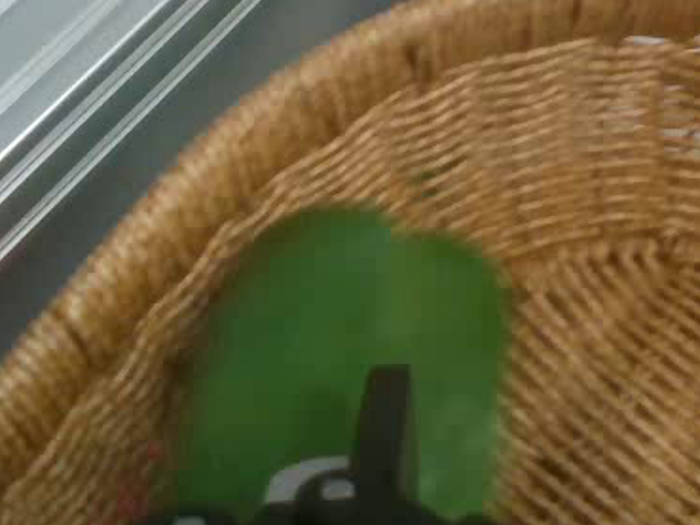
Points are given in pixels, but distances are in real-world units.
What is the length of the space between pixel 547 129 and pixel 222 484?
12.3 cm

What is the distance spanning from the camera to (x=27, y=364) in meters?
0.23

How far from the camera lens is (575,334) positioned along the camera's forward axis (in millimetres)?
299

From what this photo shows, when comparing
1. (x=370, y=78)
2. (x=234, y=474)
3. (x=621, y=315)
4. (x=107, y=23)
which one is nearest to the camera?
(x=234, y=474)

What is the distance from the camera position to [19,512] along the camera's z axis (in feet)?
0.81

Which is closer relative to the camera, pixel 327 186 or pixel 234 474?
pixel 234 474

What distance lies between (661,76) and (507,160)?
0.04 metres

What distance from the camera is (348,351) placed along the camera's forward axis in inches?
9.33

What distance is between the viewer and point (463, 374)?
244 millimetres

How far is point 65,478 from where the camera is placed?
0.26 metres

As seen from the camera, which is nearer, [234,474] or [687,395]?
[234,474]

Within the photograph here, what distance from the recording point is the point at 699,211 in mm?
301

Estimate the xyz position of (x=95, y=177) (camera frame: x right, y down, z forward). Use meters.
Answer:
(-0.097, -0.033, 0.453)

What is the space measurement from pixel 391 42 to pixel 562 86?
0.162ft

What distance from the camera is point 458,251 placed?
0.27m

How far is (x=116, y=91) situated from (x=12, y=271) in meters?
0.08

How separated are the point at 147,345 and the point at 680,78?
0.14 metres

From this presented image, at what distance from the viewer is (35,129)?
41.2 cm

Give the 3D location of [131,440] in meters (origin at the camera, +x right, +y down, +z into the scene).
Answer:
(-0.048, 0.039, 0.264)

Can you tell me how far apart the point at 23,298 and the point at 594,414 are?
0.27 m

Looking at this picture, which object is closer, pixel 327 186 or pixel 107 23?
pixel 327 186

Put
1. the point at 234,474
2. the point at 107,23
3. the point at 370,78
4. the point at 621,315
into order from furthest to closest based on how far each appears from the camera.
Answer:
1. the point at 107,23
2. the point at 621,315
3. the point at 370,78
4. the point at 234,474

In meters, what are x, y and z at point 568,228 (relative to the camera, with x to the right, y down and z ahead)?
(0.059, -0.009, 0.305)
